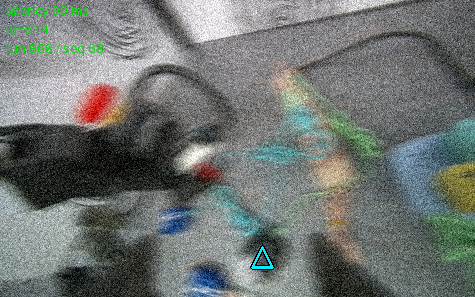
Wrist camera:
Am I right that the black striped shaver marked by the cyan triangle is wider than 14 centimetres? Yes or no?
No.
